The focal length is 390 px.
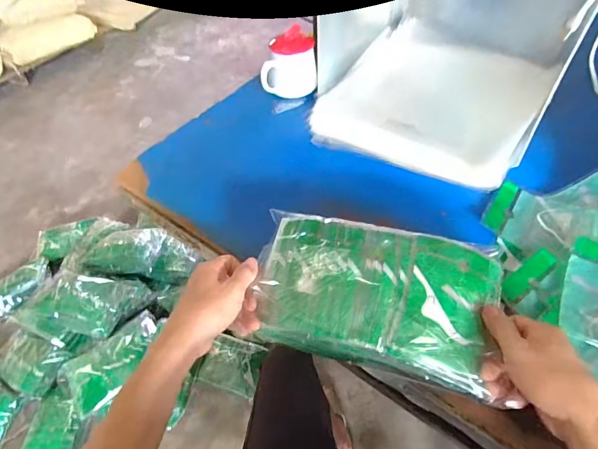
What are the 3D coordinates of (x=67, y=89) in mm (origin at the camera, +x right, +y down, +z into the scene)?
(-1270, -739, 2111)

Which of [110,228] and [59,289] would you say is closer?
[59,289]

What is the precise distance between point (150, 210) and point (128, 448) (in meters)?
0.363

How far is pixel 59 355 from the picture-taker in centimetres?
110.9

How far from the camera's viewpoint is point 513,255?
494 mm

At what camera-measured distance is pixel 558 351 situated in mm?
333

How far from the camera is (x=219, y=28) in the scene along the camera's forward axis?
8.590 feet

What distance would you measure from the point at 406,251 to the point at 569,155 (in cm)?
35.4

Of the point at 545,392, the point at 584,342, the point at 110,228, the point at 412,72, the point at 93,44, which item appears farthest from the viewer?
the point at 93,44

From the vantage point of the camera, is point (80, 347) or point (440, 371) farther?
point (80, 347)

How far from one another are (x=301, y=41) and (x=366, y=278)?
0.525 metres

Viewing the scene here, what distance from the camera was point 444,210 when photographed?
54.5 cm

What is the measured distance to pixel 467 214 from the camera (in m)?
0.538

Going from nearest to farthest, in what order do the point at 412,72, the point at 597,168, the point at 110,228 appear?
1. the point at 597,168
2. the point at 412,72
3. the point at 110,228

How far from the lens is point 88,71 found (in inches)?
88.25

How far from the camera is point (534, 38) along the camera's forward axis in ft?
2.356

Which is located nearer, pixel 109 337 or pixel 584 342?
pixel 584 342

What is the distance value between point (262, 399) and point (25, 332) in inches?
38.32

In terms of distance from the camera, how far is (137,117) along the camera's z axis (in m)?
2.018

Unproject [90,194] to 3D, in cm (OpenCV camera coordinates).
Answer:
(-88.9, -12.9, 164.0)

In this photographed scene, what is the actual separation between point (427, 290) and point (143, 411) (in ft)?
0.934

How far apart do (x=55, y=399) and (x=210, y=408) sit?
0.426 metres

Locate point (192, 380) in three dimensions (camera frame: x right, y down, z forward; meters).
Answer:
(-0.305, 0.444, 1.098)
